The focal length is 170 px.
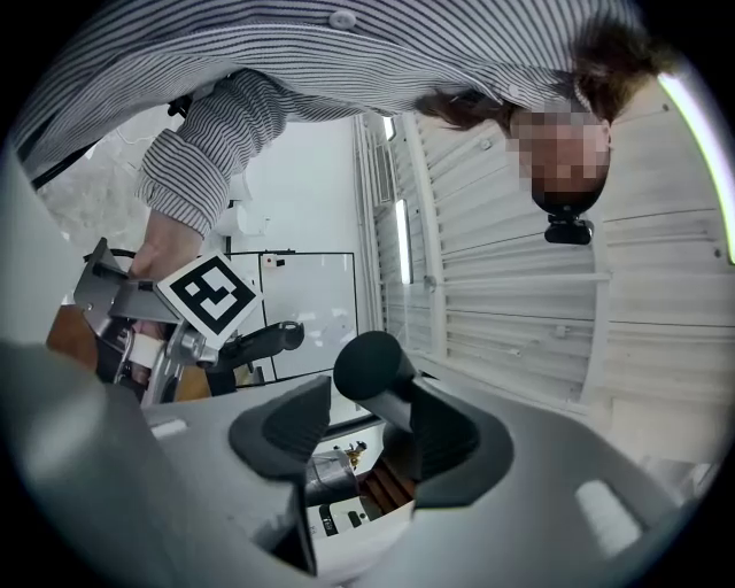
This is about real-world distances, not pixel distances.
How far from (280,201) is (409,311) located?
3.068 metres

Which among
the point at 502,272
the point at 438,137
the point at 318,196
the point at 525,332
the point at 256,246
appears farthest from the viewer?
the point at 318,196

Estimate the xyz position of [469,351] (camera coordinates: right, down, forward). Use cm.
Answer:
(122.6, 72.6, 191.1)

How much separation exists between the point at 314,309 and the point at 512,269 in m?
1.972

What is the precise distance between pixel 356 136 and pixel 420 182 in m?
2.508

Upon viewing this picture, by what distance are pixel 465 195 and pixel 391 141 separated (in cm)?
223.8

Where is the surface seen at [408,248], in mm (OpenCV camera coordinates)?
(523, -602, 2278)

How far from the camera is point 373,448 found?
3347 millimetres

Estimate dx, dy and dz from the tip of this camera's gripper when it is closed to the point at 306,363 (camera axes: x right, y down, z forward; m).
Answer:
(-0.648, 0.675, 1.558)

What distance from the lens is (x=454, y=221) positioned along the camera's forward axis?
1951 millimetres

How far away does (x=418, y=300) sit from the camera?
2730 millimetres

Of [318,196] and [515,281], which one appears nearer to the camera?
[515,281]

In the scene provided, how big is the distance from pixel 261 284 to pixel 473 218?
2.284 m

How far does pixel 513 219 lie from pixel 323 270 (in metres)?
1.913

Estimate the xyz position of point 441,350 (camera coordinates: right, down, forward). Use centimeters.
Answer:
(98.2, 78.9, 220.8)

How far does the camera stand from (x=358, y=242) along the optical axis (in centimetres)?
347.2

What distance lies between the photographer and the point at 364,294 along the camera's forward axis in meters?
3.557

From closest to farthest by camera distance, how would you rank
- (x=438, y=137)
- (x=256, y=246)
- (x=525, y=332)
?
(x=525, y=332)
(x=438, y=137)
(x=256, y=246)

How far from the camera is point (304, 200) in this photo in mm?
2951

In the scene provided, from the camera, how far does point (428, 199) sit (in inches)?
85.74

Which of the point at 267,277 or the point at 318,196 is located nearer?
the point at 267,277

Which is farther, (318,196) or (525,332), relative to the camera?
(318,196)

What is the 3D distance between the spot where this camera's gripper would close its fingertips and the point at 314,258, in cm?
164.0

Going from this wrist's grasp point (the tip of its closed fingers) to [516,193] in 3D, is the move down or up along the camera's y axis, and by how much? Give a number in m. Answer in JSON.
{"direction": "up", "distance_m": 0.996}

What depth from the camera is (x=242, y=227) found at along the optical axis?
2.194 metres

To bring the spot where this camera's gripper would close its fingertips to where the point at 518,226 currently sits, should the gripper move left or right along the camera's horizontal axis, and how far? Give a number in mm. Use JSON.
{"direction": "right", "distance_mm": 1390}

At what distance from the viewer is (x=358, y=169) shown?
3.278 m
